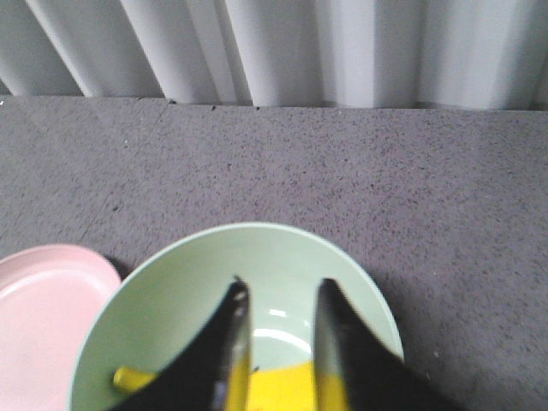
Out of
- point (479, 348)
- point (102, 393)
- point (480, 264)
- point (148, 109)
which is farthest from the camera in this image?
point (148, 109)

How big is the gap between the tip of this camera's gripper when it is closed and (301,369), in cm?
4.5

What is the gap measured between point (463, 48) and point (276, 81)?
21.4 centimetres

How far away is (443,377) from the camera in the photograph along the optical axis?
0.302m

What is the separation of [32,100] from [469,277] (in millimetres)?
666

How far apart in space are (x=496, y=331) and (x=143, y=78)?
53.4 cm

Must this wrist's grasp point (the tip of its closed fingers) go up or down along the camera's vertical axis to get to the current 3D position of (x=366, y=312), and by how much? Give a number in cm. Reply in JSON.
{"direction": "down", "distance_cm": 4.2}

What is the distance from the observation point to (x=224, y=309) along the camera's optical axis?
0.307ft

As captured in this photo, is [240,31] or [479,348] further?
[240,31]

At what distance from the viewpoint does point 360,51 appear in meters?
0.462

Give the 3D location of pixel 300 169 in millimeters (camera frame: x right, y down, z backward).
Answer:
(25, -29, -463)

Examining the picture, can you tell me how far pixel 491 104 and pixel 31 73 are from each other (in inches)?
25.97

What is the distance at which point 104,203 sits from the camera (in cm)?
48.0

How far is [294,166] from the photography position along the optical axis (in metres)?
0.467

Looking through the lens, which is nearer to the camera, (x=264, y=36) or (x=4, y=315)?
(x=4, y=315)

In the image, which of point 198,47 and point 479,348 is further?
point 198,47

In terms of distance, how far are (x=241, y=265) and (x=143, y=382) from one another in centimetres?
10.1

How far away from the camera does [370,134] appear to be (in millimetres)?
482

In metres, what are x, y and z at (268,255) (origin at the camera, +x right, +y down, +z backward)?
(-0.007, 0.044, -0.310)

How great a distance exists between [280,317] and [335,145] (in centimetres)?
22.6

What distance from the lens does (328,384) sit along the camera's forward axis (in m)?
0.068

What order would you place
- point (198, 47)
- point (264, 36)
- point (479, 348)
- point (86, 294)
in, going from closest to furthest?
point (479, 348) → point (86, 294) → point (264, 36) → point (198, 47)

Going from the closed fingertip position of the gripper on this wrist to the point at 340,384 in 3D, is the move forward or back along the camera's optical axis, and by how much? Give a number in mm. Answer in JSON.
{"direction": "back", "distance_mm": 49}

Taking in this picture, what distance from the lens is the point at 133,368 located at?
11.25 inches

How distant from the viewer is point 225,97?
0.585 metres

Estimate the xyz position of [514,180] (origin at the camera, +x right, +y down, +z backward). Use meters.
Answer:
(0.228, -0.016, -0.407)

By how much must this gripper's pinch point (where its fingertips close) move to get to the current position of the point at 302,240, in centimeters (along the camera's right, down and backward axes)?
(1.7, -0.2, -17.0)
